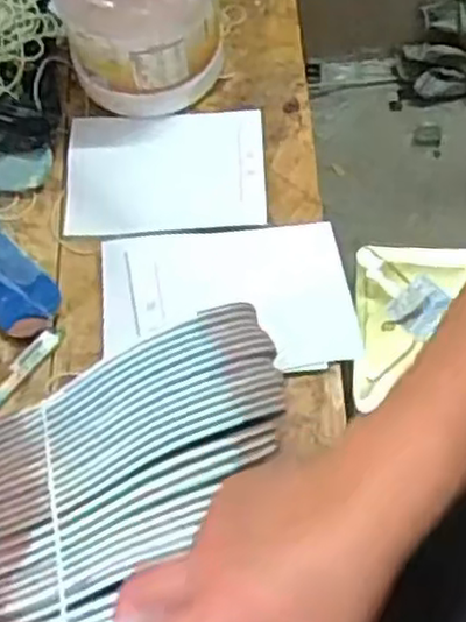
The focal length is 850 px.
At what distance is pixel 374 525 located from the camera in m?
0.358

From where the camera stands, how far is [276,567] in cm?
35.6

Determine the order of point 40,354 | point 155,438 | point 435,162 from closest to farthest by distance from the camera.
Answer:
point 155,438
point 40,354
point 435,162

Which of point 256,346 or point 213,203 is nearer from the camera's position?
point 256,346

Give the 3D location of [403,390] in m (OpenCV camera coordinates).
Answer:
(0.074, 0.034, 0.371)

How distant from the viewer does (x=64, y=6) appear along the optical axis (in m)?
0.700

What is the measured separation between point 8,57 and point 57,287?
0.778 ft

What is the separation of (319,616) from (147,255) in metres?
0.419

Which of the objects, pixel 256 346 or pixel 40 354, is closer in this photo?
pixel 256 346

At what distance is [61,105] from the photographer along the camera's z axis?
797 mm

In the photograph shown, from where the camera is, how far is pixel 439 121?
1578 millimetres

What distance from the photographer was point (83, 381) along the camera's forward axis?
614 mm

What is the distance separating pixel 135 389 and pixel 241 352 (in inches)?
3.11

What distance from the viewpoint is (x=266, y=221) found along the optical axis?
737 millimetres

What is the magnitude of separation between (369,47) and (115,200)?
103.2cm

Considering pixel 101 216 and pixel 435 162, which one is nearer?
pixel 101 216

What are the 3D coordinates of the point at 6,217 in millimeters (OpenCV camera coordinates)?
(-202, -84, 760)

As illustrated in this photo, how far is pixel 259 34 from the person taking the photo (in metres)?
0.832

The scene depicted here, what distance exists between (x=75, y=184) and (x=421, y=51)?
40.68 inches

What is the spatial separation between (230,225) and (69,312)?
6.07 inches

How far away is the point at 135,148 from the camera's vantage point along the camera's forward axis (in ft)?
2.506

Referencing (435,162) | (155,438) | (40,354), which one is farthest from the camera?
(435,162)

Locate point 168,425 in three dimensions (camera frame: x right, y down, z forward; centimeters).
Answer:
(-4.4, 7.8, 59.7)
